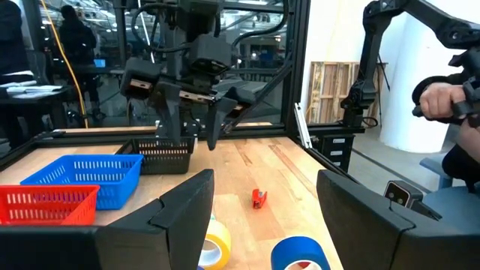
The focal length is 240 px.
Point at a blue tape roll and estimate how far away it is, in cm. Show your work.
Pixel: (297, 248)
Edges: (271, 253), (323, 253)
Size in pixels = 323 - 271 = 52 px
Actual size ≈ 5.7 cm
Distance from the camera = focal length · actual size / size in pixels = 240 · 5.7 / 52 = 26.3 cm
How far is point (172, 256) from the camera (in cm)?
6.2
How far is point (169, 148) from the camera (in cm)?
60.4
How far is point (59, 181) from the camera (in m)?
0.442
